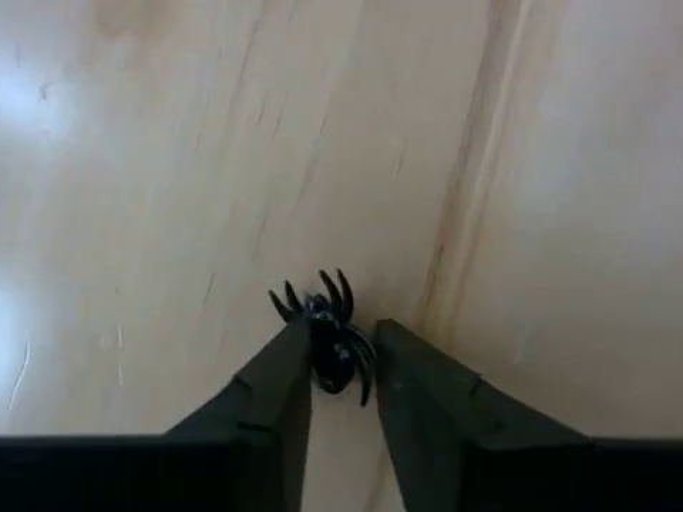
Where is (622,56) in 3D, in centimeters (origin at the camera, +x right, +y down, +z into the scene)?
(5.6, -4.0, 9.8)

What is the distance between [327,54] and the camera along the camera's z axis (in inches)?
4.31

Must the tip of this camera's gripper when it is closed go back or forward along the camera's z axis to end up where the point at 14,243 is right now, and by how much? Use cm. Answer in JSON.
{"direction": "forward", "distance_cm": 1.9}

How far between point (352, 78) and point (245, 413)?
0.261 ft

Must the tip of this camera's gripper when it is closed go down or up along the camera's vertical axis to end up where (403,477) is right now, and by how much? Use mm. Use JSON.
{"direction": "down", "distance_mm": 19}

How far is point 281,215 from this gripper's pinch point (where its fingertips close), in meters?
0.034

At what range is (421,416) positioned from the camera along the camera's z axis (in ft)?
0.236

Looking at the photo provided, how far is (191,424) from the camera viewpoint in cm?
5.8

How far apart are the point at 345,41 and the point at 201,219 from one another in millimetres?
56

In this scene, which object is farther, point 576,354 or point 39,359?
point 39,359

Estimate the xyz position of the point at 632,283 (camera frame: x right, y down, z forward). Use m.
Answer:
(0.058, 0.006, 0.097)

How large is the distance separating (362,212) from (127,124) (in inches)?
2.71

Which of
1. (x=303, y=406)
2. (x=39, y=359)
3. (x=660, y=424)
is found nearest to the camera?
(x=303, y=406)

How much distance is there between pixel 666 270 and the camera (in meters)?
0.096

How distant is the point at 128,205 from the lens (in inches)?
4.75

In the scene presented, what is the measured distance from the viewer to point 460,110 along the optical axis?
0.340 ft

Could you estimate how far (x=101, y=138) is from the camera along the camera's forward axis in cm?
12.2

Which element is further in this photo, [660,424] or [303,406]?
[660,424]

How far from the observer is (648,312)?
97 millimetres

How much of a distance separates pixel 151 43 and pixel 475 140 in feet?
0.286

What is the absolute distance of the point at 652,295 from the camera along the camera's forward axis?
9.7 cm

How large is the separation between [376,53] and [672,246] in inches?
2.89

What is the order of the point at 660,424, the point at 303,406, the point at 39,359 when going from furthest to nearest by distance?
the point at 39,359
the point at 660,424
the point at 303,406

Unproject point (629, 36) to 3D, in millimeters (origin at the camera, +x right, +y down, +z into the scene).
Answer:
(57, -44, 97)

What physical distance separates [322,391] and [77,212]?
0.084 m

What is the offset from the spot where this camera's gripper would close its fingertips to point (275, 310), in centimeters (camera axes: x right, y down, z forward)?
(-1.7, -0.7, 0.3)

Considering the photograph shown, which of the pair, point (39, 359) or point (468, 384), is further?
point (39, 359)
